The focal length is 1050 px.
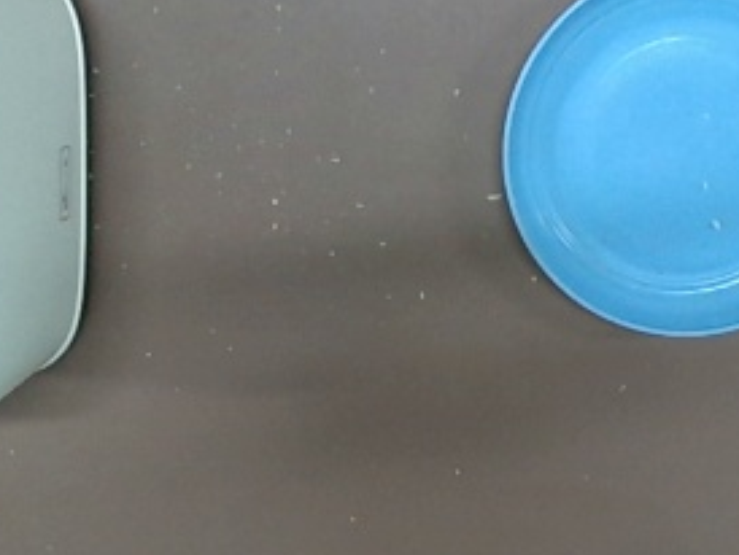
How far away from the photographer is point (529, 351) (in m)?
0.59

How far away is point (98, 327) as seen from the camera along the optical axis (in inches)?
23.73

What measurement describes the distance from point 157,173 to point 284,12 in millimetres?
113

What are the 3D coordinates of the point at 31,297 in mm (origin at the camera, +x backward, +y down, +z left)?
(-516, 9, 162)

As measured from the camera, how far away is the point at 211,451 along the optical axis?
24.27 inches

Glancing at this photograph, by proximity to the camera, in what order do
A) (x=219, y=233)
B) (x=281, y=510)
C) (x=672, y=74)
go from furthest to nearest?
1. (x=281, y=510)
2. (x=219, y=233)
3. (x=672, y=74)

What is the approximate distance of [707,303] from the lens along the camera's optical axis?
55.9 cm

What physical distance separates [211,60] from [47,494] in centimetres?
27.3

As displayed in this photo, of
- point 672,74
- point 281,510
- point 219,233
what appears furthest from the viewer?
point 281,510

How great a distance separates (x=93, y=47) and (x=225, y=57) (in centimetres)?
7.1

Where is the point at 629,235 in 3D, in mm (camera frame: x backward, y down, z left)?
(-558, -23, -141)

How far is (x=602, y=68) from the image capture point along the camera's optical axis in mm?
538

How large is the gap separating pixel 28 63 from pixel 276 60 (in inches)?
5.09

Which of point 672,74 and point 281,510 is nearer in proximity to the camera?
point 672,74

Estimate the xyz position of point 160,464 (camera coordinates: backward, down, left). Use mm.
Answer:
(-621, 108, 120)

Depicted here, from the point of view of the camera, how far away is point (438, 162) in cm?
56.6

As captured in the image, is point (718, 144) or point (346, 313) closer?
point (718, 144)

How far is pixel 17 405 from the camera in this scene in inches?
24.33

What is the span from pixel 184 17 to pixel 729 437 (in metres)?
0.38

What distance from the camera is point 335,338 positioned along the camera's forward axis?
1.950 feet

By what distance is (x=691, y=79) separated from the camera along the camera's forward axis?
1.758ft

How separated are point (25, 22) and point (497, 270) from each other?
0.27 meters
